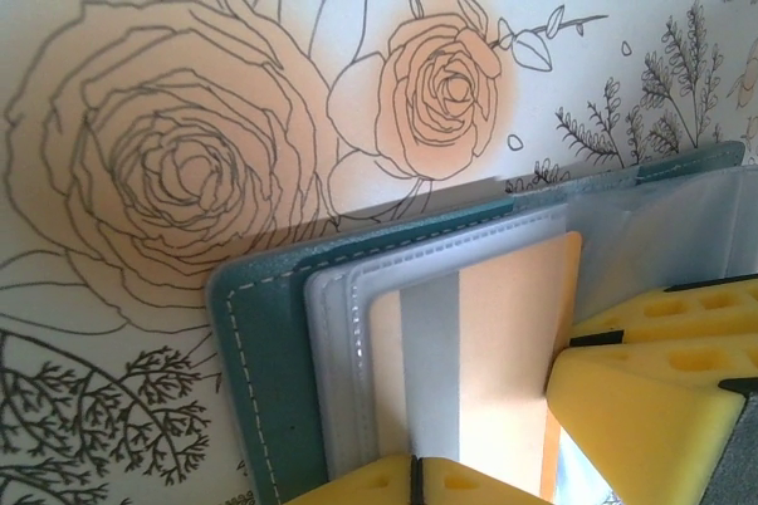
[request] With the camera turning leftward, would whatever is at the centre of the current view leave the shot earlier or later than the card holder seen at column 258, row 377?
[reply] Earlier
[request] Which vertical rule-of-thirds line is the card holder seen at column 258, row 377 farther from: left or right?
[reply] Right
